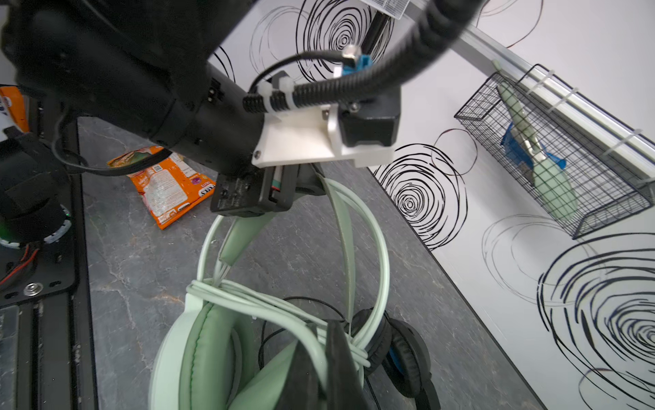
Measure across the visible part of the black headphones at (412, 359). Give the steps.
Real size ~ 9.1 cm
Edge pixels: (395, 386), (424, 342)
Apparent size = sqrt((424 - 395)**2 + (386 - 342)**2) = 53 px
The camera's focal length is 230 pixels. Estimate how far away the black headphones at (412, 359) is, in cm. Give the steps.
Distance from the camera = focal length * real size / apparent size = 230 * 9.1 / 53 = 39.5 cm
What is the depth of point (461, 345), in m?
0.519
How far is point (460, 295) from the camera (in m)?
0.627
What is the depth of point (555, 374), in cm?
52.1
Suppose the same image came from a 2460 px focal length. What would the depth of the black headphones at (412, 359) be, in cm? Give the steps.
Distance from the camera = focal length * real size / apparent size = 2460 * 9.1 / 53 = 422.4 cm
